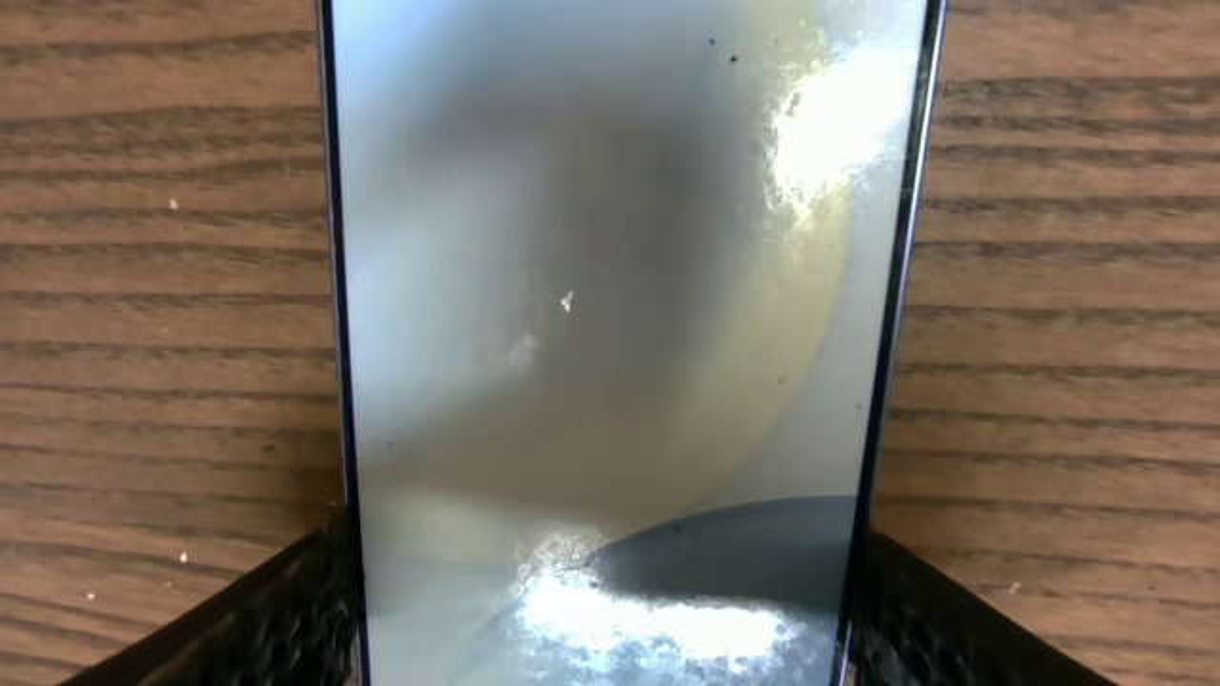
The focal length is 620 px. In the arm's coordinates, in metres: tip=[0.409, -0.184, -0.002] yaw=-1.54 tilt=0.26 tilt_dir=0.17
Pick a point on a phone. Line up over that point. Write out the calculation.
Phone: pixel (610, 286)
Where the gripper would land: (605, 563)
Error right in the picture ≈ 0.000 m
Error up in the picture ≈ 0.043 m
Picture right, in the arm's axes = (cos(yaw), sin(yaw)) = (cos(-1.54), sin(-1.54)) = (0.031, -1.000)
Picture up, in the arm's axes = (-sin(yaw), cos(yaw)) = (1.000, 0.031)
Move = error right * picture right + error up * picture up = 0.000 * (0.031, -1.000) + 0.043 * (1.000, 0.031) = (0.043, 0.001) m
Target = tip + move = (0.409, -0.184) + (0.043, 0.001) = (0.452, -0.183) m
Distance to move = sqrt(0.043^2 + 0.001^2) = 0.043 m
Already lined up (within 0.02 m)? 0.043 >= 0.02, so no
